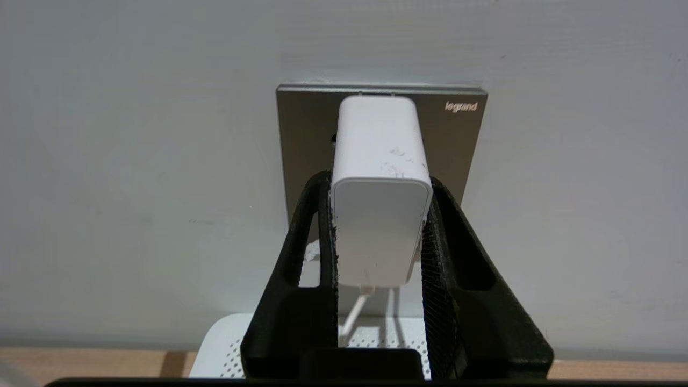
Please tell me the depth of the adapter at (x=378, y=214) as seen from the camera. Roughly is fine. 4 in
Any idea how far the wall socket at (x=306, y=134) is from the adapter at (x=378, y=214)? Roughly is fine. 2 in
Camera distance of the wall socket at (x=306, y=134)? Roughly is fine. 6 in
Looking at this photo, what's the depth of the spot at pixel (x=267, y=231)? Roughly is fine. 8 in
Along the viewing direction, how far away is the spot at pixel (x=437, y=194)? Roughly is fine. 4 in
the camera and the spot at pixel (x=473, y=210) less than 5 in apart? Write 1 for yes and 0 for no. 0
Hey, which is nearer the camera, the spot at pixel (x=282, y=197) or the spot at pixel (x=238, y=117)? the spot at pixel (x=238, y=117)
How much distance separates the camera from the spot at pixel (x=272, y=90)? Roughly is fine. 6 in
